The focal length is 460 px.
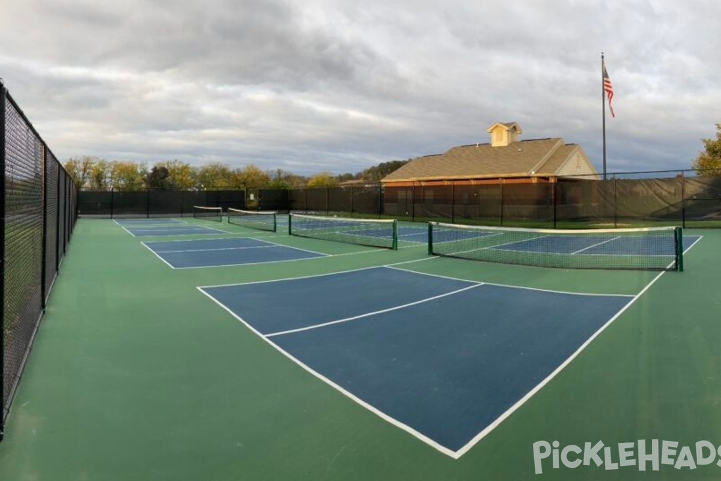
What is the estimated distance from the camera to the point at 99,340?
18.4ft

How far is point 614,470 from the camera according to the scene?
2873 millimetres

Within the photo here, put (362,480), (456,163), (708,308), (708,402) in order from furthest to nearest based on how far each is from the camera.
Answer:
(456,163) > (708,308) > (708,402) > (362,480)

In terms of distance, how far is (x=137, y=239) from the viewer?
18868 mm

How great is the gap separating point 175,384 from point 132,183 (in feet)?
215

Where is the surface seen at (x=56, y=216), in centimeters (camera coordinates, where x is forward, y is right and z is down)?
(1041, -674, -55)

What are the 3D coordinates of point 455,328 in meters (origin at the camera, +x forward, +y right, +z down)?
(5.96, 1.24, 1.14)

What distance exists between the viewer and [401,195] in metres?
31.7

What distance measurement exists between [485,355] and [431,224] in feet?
29.6

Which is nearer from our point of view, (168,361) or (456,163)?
(168,361)

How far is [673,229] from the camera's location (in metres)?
11.2

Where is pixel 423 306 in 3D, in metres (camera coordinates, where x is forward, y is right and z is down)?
(7.13, 0.99, 1.03)

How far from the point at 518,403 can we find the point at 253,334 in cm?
330

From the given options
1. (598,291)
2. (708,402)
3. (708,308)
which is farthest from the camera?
(598,291)

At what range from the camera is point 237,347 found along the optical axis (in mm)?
5271

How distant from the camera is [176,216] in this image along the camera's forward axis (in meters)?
38.5

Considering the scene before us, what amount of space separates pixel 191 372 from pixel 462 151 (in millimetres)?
34861

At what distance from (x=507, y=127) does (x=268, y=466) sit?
35741 mm

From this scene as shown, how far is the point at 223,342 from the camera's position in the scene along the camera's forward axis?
18.0 ft

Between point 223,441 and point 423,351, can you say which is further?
point 423,351

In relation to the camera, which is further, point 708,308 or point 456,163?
point 456,163

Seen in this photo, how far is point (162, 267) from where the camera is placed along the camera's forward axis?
1135cm

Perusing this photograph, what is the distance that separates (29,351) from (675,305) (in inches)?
342
